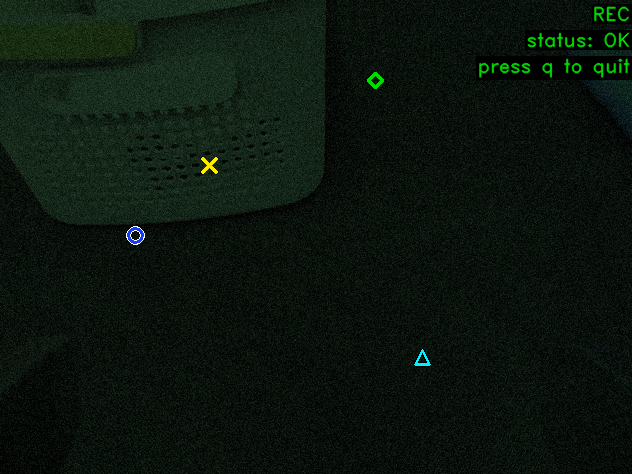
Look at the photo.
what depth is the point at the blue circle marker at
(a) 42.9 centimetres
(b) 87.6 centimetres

a

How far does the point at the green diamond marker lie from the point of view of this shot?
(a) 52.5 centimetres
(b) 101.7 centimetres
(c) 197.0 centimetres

a

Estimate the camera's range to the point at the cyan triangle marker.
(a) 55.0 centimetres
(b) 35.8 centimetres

b

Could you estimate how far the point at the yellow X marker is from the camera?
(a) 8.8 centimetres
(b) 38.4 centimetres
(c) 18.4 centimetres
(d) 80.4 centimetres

b

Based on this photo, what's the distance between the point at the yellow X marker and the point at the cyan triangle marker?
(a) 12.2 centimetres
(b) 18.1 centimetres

b

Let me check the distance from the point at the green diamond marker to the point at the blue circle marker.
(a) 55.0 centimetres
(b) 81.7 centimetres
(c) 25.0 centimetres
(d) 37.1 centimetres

c

